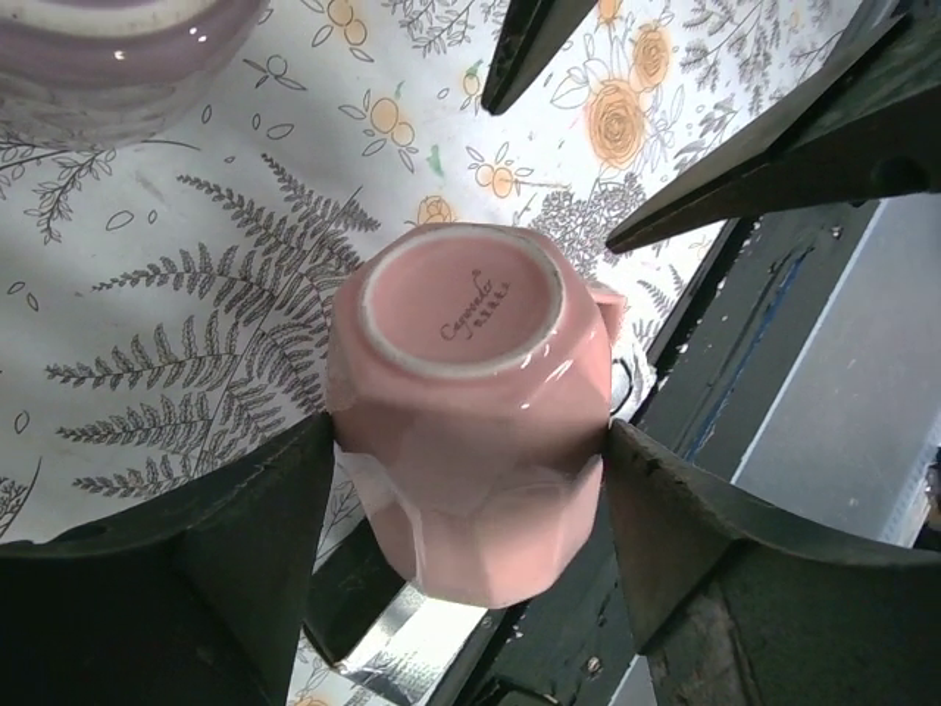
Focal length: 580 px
Could you tell me how far to the left or right the mauve mug at 99,74 is from the fingers in centimetres?
Answer: left by 6.5 cm
Fingertips to the pink mug at 468,359, what's the distance in centimetres?
Answer: 3.3 cm
Forward distance along the gripper's pointing direction, fingertips to the mauve mug at 99,74 in centimetres?
Answer: 2.3 cm
